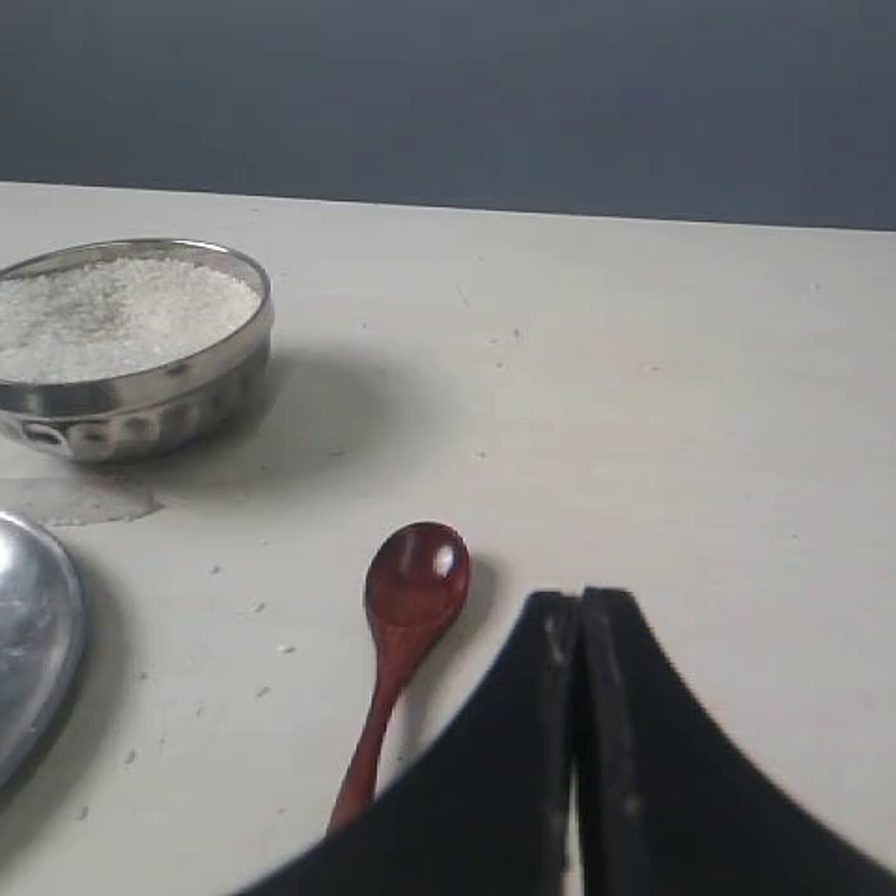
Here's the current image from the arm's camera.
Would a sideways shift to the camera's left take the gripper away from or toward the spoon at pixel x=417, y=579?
toward
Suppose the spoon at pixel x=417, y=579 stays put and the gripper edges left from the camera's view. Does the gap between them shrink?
yes
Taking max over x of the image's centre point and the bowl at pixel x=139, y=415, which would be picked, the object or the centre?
the centre
